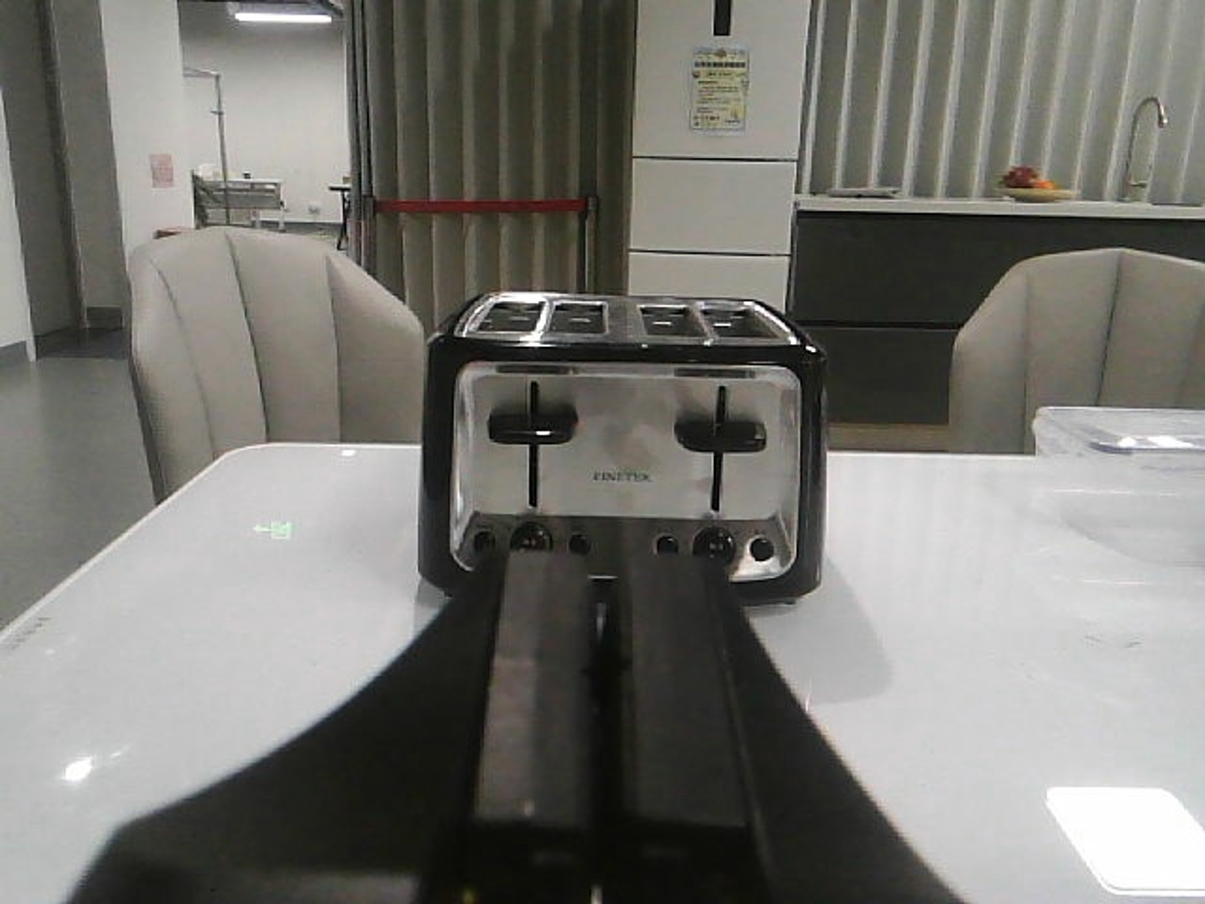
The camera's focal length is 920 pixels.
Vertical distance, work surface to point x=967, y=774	0.0 inches
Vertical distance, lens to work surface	10.7 inches
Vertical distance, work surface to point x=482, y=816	8.8 inches
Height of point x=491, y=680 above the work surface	8.8 inches
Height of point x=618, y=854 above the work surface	8.7 inches
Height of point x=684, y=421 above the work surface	5.0 inches
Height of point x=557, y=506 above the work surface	2.8 inches
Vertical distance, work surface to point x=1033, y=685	0.0 inches
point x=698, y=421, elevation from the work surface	5.0 inches
